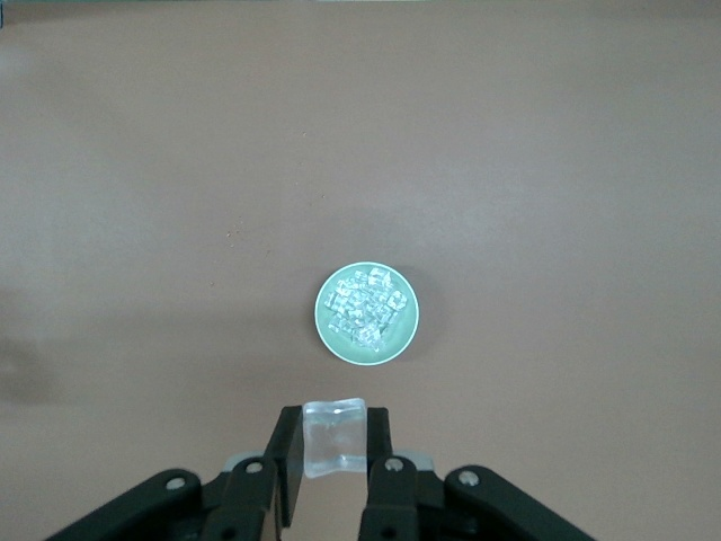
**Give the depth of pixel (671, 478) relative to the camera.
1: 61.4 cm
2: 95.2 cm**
1: 61.4 cm

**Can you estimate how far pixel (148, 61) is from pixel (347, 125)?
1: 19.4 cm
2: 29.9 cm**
2: 29.9 cm

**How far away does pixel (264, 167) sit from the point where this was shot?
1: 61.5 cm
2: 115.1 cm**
1: 61.5 cm

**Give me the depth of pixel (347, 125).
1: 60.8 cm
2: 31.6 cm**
1: 60.8 cm

